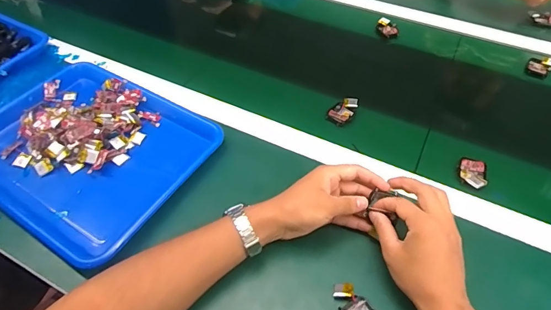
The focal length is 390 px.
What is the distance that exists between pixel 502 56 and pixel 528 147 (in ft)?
1.324

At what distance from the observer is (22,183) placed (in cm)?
54.6

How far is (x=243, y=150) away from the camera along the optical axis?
0.567m

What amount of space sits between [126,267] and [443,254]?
0.314m

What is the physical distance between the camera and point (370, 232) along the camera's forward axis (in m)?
0.466

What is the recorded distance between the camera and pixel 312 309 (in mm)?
434

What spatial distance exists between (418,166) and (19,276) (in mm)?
744

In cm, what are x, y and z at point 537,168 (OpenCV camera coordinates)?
(76.2, 3.9, 109.0)

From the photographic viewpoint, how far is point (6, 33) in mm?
718

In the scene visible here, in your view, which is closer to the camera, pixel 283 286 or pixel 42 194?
pixel 283 286

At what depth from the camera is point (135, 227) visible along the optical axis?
474mm

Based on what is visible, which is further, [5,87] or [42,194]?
[5,87]

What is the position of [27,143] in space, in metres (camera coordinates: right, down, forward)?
(-0.350, -0.018, 0.565)

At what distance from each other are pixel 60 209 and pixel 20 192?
0.074 meters

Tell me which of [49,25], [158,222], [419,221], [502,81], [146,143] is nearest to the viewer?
[419,221]

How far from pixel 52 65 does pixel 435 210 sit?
27.06 inches

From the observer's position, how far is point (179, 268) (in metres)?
0.403

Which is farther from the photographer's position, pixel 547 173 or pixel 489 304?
pixel 547 173

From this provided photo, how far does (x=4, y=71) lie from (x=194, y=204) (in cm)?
42.6

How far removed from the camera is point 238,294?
43.5cm

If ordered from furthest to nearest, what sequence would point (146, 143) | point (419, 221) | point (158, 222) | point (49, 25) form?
point (49, 25), point (146, 143), point (158, 222), point (419, 221)

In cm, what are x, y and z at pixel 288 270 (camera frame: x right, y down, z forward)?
(1.6, 13.2, 45.7)

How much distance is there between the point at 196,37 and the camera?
7.488ft
